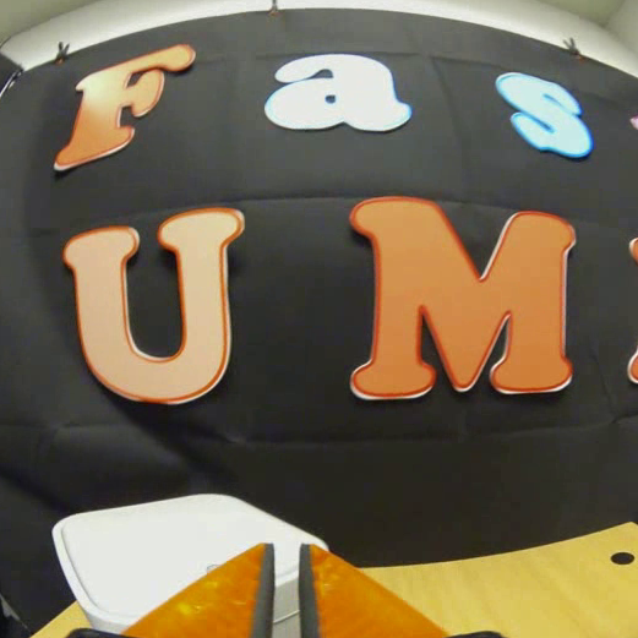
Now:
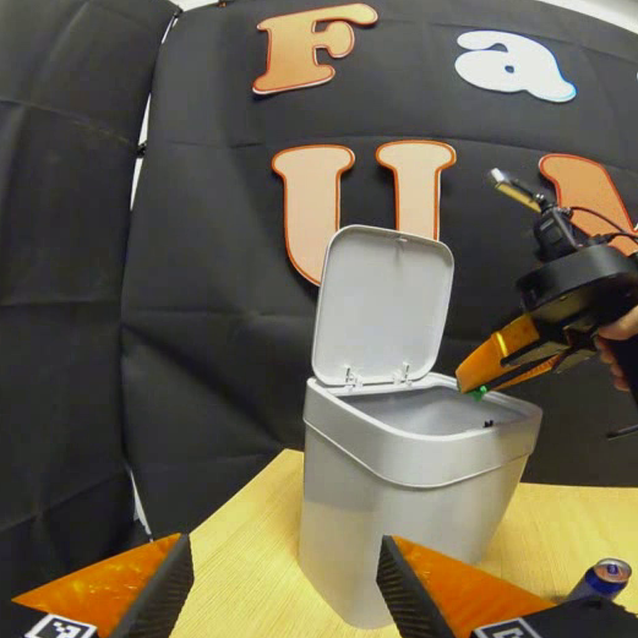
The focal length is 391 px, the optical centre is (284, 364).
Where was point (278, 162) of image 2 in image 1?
[68, 252]
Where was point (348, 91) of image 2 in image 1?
[146, 155]
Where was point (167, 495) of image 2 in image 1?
[24, 593]
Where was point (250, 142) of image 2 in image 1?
[46, 229]
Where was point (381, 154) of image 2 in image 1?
[163, 233]
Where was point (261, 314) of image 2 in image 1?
[65, 426]
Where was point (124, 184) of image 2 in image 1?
out of view
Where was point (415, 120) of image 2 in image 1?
[211, 182]
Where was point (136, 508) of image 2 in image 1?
[3, 606]
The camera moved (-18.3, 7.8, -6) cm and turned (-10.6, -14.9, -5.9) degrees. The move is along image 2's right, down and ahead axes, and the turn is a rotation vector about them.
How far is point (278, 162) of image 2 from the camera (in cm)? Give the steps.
Match in image 1: (68, 252)
Lens distortion: too large to triangulate
Depth ≈ 67.3 cm
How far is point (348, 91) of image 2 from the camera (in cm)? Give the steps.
Match in image 1: (146, 155)
Lens distortion: too large to triangulate
Depth ≈ 57.7 cm
